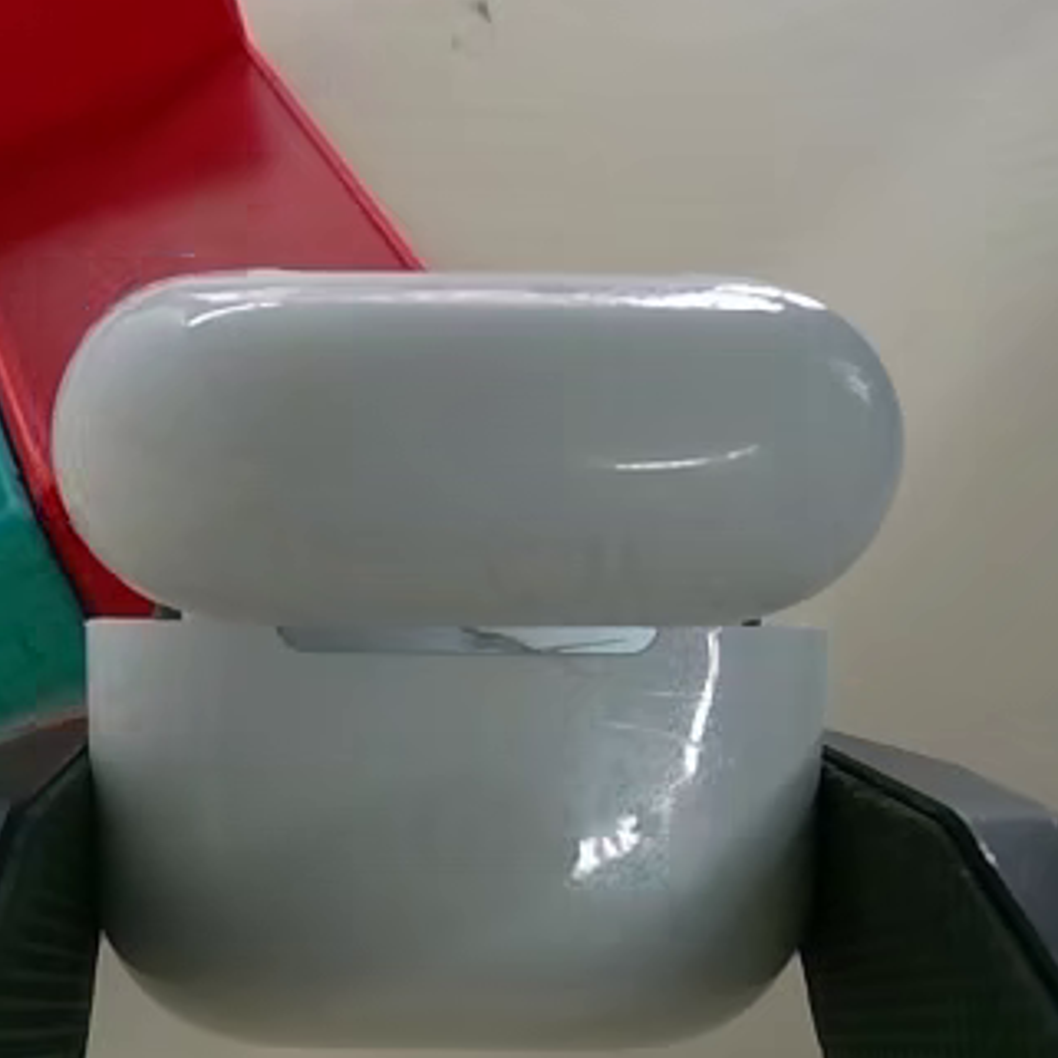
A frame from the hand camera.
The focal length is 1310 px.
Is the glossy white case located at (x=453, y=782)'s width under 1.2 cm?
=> No.
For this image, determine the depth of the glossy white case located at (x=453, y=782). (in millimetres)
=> 83 mm.
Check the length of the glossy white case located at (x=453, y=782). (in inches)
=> 1.9 in.
